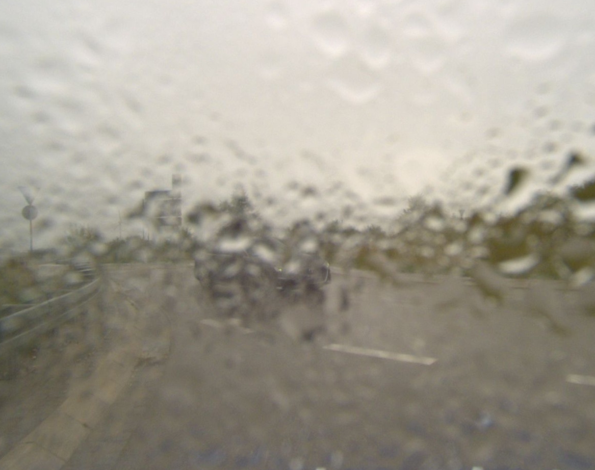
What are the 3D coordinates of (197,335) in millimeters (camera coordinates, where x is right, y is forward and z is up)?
(-1603, 7596, -1625)

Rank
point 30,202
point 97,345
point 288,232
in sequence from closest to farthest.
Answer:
point 97,345 < point 30,202 < point 288,232

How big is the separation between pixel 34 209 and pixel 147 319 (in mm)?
13151

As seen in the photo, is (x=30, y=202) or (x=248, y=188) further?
(x=248, y=188)

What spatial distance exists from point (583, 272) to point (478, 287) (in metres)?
3.10

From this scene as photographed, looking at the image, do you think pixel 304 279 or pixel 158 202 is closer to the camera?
pixel 304 279

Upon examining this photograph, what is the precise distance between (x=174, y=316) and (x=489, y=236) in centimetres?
1213

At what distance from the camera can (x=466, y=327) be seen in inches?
288

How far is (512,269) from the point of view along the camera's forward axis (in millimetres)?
11515

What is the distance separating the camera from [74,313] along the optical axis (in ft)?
18.0

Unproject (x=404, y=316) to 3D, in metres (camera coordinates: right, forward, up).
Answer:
(2.00, 8.53, -1.52)

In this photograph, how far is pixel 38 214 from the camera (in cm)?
1969

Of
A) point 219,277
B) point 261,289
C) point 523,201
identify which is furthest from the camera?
point 523,201

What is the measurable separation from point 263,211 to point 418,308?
3637 cm

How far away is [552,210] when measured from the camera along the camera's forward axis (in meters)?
19.2

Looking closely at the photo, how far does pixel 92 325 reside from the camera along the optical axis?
823 centimetres

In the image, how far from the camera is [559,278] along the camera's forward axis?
35.6ft

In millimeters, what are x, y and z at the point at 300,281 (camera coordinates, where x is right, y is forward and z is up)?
(106, 10687, -1060)

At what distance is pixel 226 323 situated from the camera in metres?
8.50

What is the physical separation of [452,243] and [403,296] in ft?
21.5

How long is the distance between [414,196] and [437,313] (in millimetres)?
43882

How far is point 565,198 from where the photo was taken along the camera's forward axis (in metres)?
19.1

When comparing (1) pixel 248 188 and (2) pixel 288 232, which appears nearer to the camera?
(1) pixel 248 188
